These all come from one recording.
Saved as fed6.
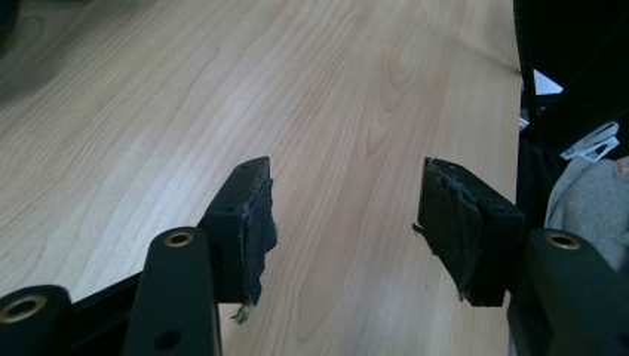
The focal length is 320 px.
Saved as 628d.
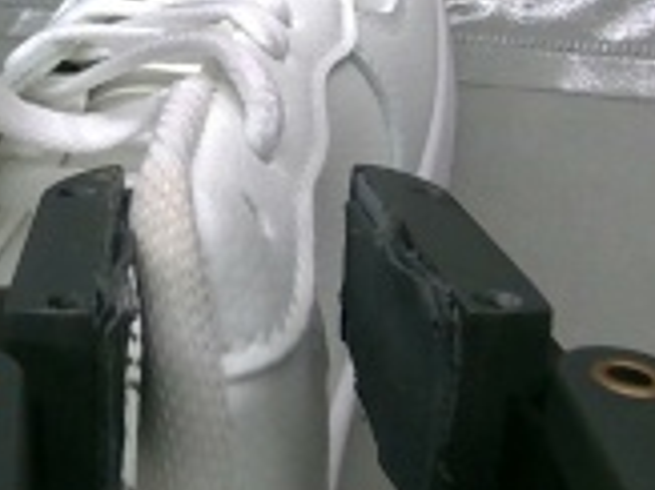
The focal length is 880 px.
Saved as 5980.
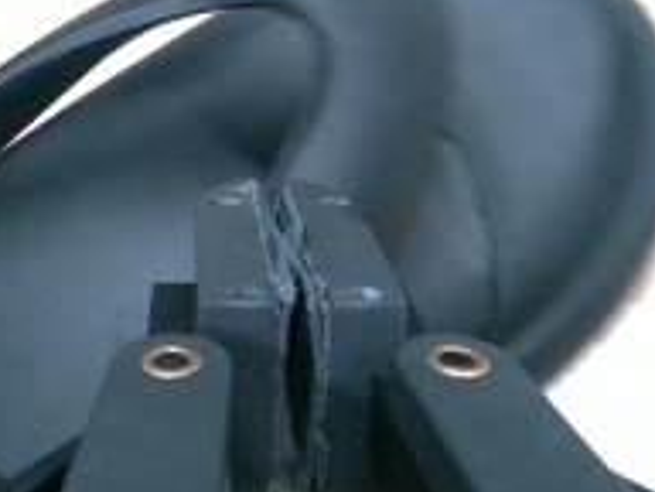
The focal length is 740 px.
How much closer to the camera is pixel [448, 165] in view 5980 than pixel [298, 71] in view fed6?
2.6 in
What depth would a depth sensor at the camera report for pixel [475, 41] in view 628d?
About 9.3 in
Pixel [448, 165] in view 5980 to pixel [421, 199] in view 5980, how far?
About 0.5 in
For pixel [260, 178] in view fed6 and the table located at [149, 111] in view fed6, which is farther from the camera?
The table located at [149, 111] in view fed6
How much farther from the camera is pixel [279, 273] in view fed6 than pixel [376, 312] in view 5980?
3.8 in
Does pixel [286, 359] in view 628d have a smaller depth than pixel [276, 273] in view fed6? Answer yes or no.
Yes
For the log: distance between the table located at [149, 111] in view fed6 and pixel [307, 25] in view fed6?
About 5.8 in
